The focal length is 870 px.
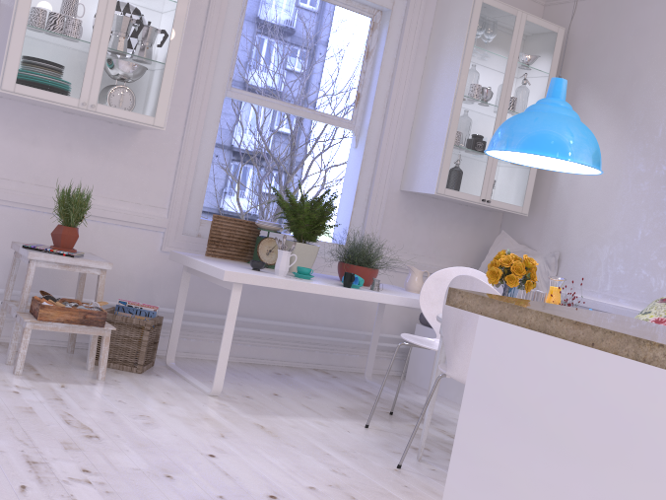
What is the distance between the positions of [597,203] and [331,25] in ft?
6.77

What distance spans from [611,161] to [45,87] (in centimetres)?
342

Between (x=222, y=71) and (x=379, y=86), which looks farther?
(x=379, y=86)

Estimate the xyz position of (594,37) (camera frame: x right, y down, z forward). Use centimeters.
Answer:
(177, -143, 580)

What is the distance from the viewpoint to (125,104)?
14.5 feet

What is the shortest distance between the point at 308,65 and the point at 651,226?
2.34 meters

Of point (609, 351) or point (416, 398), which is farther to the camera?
point (416, 398)

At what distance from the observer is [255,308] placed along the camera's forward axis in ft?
17.7

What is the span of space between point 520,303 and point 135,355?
284 cm

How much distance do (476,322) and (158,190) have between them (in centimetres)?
236

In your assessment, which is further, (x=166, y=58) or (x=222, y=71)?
(x=222, y=71)

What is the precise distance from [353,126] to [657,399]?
14.1 ft

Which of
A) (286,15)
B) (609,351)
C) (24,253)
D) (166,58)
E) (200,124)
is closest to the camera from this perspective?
(609,351)

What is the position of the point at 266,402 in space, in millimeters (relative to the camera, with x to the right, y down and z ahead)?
(-327, 755, 4357)

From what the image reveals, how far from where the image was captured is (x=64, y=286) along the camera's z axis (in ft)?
15.7

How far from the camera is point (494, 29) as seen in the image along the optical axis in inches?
219

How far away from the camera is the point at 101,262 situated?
4291 mm

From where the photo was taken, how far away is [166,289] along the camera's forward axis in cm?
509

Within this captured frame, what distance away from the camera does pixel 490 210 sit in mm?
6170

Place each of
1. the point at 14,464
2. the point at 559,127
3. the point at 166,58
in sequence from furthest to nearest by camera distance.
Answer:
1. the point at 166,58
2. the point at 559,127
3. the point at 14,464

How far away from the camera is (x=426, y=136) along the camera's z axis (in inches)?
223

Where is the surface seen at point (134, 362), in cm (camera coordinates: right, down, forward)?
(-102, 58, 455)

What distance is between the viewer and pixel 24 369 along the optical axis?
4106 millimetres
